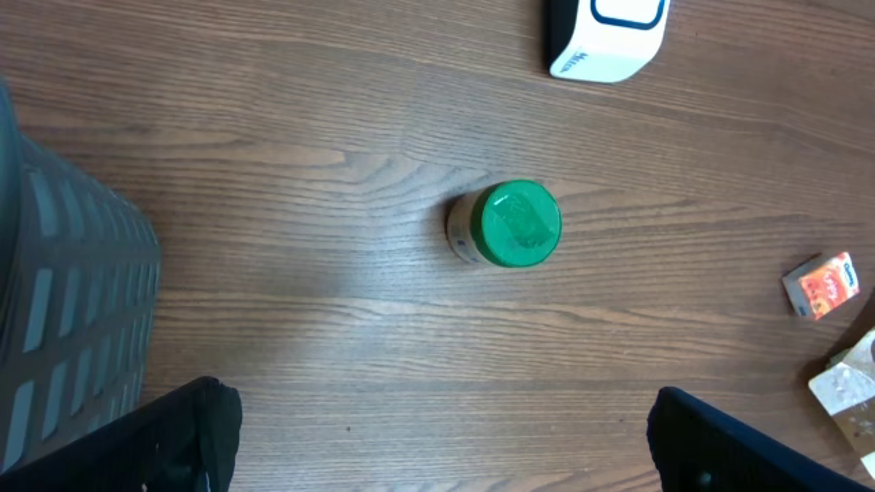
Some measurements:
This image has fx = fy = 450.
The grey slatted basket @ (x=79, y=250) stays where it is. Does the green-lidded jar need to be moved left or right to reach it?
Options: left | right
left
In the robot's view, is the green-lidded jar wider than 1 inch?
Options: Yes | No
Yes
depth check: moving the grey slatted basket @ (x=79, y=250) to the green-lidded jar, does it go closer to the camera or farther from it?
Options: farther | closer
farther
